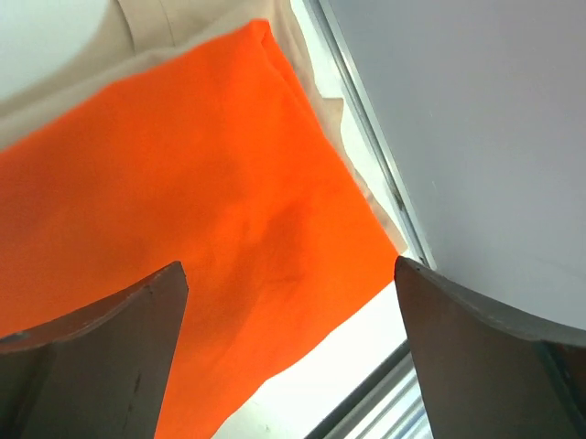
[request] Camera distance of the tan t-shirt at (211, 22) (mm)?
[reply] around 253 mm
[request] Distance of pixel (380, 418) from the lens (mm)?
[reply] around 399 mm
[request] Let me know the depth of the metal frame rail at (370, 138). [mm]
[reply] around 345 mm
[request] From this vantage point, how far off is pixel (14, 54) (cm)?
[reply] around 21.9 cm
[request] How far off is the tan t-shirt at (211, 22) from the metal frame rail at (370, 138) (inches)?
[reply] around 6.9 in
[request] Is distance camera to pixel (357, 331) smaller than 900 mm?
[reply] yes
